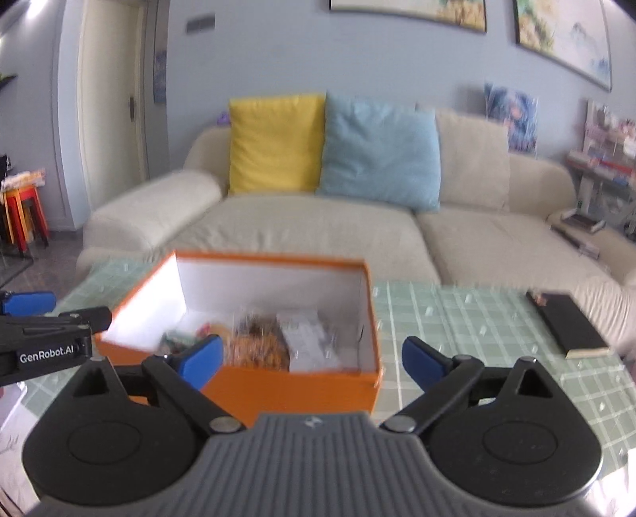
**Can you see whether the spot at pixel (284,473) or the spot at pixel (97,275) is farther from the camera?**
spot at pixel (97,275)

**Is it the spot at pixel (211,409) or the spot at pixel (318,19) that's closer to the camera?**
spot at pixel (211,409)

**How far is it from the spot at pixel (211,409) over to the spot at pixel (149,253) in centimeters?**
78.3

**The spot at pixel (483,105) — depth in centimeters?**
113.7

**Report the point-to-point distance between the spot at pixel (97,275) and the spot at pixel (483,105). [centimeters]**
168.8

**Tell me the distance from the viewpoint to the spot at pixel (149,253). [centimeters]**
71.8

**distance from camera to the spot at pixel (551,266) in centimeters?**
63.8

